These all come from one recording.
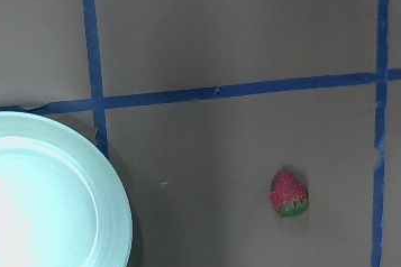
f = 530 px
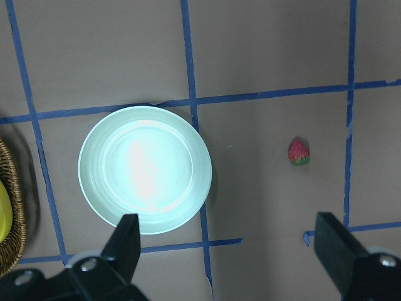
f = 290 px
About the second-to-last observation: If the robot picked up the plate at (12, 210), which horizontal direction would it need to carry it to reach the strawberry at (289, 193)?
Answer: right
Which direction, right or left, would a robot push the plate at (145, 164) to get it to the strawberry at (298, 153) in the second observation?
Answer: right
